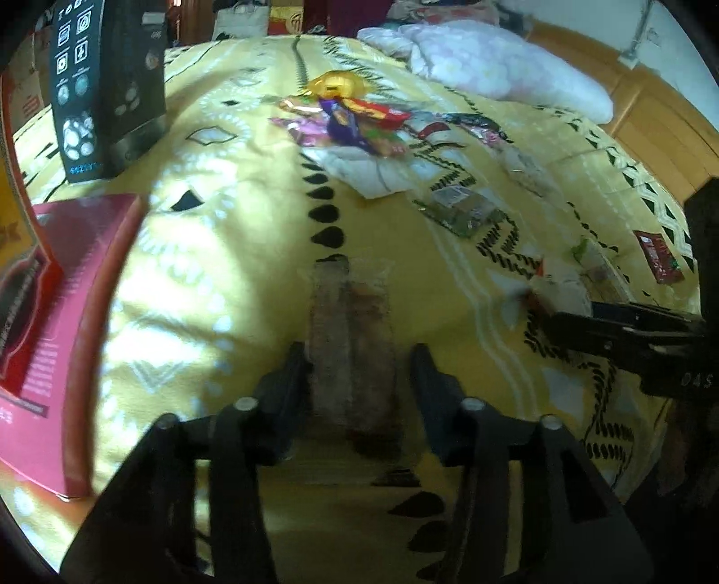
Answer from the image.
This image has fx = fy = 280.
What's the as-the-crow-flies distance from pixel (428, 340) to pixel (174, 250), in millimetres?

136 mm.

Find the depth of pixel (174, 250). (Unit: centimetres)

12.3 cm.

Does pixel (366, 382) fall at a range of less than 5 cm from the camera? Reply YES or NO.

NO.

